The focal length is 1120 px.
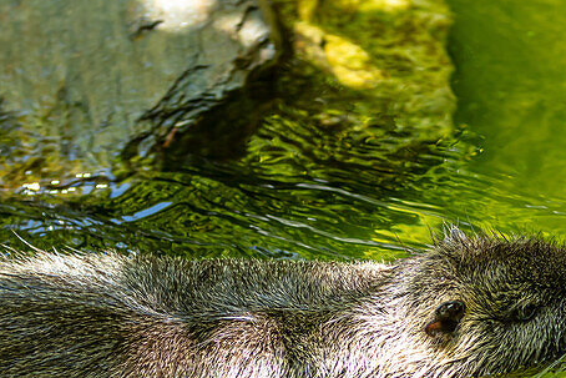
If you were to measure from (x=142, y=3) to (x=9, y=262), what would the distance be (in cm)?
129

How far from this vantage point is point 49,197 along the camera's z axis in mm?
4016

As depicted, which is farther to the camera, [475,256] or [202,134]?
[202,134]

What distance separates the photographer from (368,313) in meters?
3.32

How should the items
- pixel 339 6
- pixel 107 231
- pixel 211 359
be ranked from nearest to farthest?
pixel 211 359 → pixel 107 231 → pixel 339 6

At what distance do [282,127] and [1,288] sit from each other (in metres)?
1.48

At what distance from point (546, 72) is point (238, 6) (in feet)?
4.28

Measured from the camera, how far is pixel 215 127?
4231mm

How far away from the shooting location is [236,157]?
13.8 ft

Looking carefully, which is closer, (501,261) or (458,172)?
(501,261)

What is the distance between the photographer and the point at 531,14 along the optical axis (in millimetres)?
4964

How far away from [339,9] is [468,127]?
2.72 feet

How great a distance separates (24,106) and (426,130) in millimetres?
1515

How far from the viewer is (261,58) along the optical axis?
4.31 metres

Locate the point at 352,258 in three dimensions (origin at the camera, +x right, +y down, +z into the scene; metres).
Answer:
(0.24, 0.24, 3.91)

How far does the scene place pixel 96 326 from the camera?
308cm

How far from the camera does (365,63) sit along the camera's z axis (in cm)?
457

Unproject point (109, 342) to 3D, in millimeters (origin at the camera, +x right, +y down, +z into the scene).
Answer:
(-478, 420, 3038)

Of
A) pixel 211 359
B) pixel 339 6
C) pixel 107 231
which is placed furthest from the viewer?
pixel 339 6

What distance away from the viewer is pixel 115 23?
4.32 m

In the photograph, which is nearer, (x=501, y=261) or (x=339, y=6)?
(x=501, y=261)

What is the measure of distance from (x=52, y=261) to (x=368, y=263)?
3.33 feet

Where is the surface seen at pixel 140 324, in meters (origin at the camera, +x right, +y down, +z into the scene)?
(-0.40, 0.38, 3.14)
